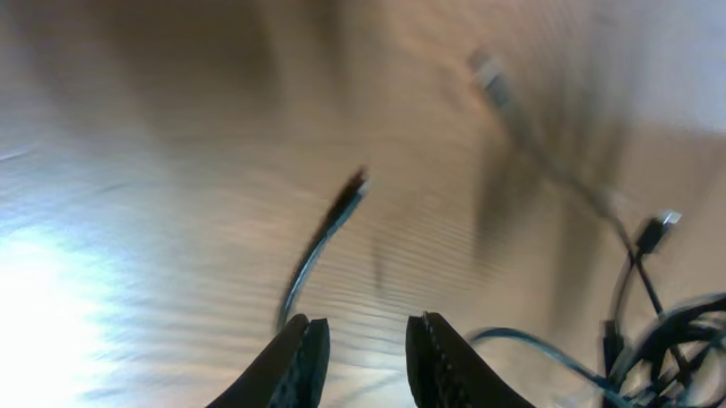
depth from camera for the spot at pixel (461, 41)

19.6 centimeters

What depth does the camera see the spot at pixel (438, 205) at?

23.5 centimeters

Between the spot at pixel (593, 43) and the spot at pixel (486, 70), which is nearer the lens?

the spot at pixel (486, 70)

Estimate the real-world distance between the spot at pixel (124, 201) and the spot at pixel (486, 70).

19.5 centimeters

